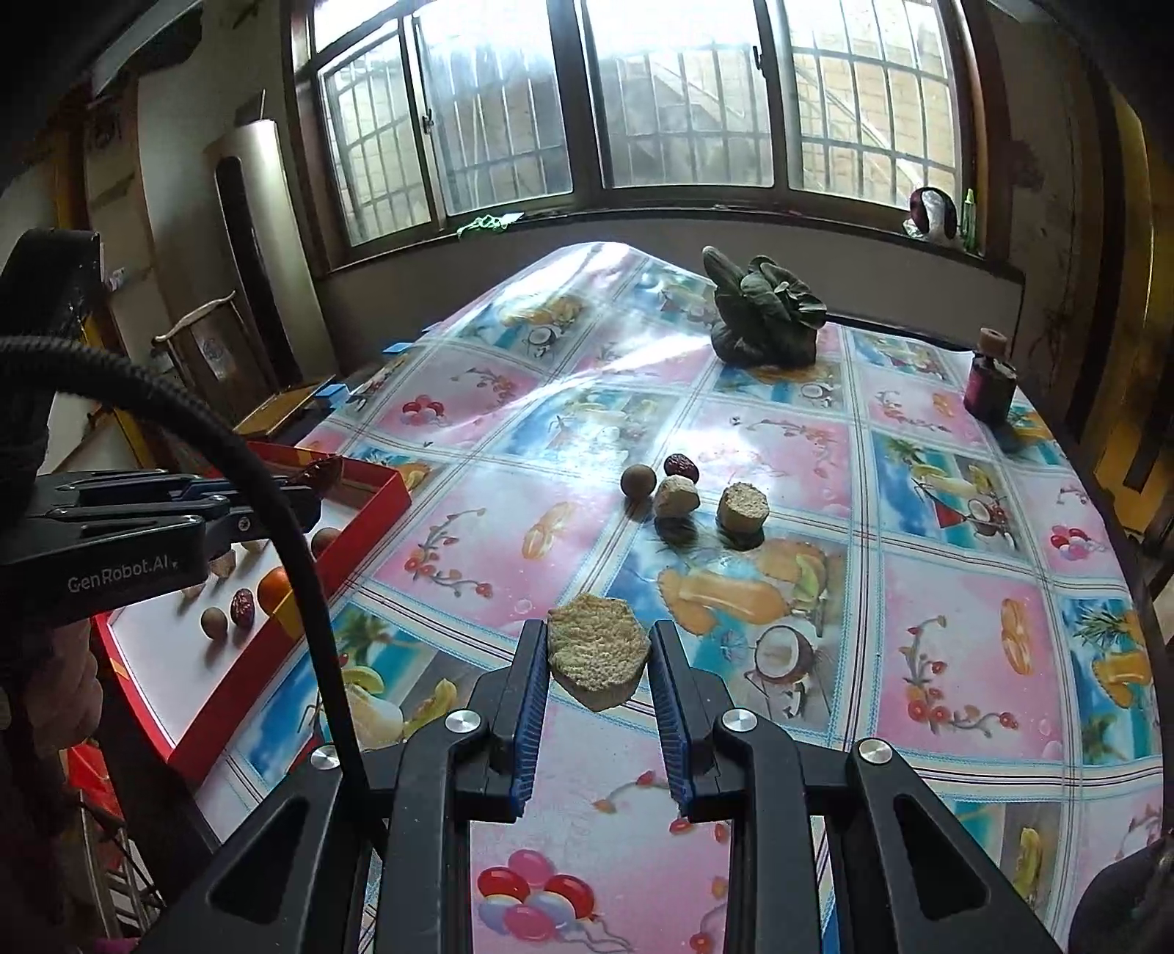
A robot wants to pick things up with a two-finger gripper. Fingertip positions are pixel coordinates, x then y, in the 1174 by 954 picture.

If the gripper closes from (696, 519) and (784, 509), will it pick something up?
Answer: No

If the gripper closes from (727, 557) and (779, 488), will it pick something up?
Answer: Yes

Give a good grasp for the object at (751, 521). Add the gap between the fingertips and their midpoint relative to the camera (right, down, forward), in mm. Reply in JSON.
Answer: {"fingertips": [[716, 547], [762, 484]], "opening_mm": 68, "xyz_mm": [93, -5, 269]}

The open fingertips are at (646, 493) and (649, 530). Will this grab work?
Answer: No

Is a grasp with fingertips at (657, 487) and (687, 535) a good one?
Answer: Yes

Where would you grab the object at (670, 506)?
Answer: [[642, 511], [710, 506]]

